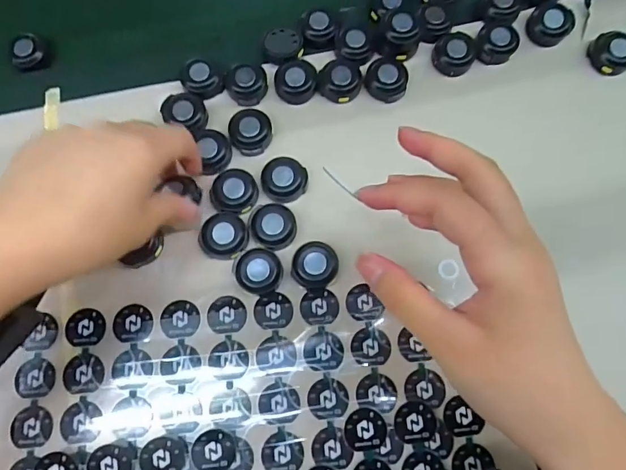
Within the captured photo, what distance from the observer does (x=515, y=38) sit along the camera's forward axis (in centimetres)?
31.1

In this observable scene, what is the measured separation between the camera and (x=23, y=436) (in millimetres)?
252

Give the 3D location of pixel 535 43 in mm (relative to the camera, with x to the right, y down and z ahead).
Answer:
(165, -142, 319)

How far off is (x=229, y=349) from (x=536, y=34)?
31.0cm

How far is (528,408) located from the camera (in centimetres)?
16.2

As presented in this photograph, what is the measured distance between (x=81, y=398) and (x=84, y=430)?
18 mm

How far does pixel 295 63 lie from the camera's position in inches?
11.93

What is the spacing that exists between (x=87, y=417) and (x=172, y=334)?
2.62 inches

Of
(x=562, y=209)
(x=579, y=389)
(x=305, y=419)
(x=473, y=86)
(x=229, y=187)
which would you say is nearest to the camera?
(x=579, y=389)

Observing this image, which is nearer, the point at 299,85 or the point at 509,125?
the point at 299,85

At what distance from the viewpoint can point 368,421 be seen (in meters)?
0.250

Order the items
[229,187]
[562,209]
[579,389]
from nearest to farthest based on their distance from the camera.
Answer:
1. [579,389]
2. [229,187]
3. [562,209]

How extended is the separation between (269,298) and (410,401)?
0.104 m

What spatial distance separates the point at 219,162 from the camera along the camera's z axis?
0.288 metres

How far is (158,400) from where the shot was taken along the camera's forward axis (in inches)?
10.13

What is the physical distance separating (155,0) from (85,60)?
3.03 inches

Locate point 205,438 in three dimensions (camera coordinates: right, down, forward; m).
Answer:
(-0.061, 0.115, 0.245)

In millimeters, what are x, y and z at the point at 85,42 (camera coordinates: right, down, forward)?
(-176, -148, 333)

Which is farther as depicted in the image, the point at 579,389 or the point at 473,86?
the point at 473,86

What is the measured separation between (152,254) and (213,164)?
71 mm

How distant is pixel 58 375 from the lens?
262 mm

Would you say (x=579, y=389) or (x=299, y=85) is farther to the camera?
(x=299, y=85)

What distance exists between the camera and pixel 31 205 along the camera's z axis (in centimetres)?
17.3
